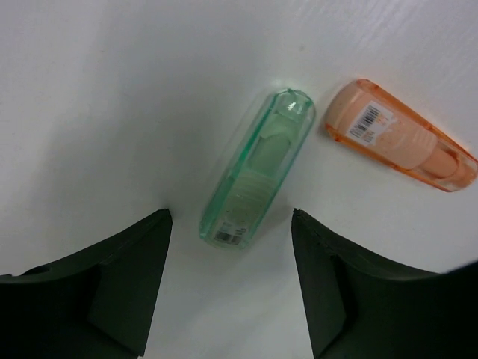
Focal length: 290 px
- Does the width of the barcode label at pixel (376, 117) exceed 3 cm?
- no
